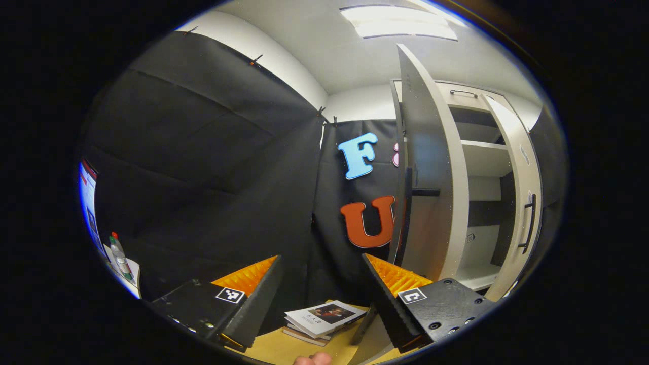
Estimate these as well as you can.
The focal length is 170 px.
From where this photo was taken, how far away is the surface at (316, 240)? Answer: 101.4 cm
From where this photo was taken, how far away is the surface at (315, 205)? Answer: 105.1 cm
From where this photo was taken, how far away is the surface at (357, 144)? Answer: 104.7 cm
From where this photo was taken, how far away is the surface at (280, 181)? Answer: 79.7 cm
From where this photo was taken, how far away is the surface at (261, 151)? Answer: 68.8 cm
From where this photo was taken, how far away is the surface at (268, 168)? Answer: 73.3 cm
